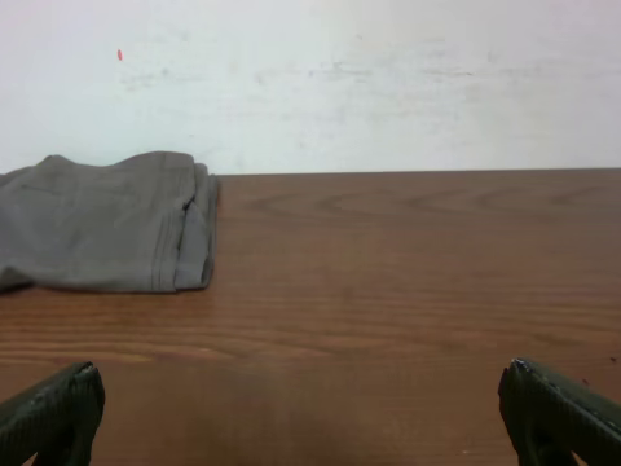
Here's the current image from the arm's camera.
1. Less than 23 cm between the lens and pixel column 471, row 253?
no
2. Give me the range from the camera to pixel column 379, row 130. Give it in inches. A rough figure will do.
22 in from the camera.
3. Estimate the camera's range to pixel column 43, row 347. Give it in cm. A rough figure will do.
33 cm or so.
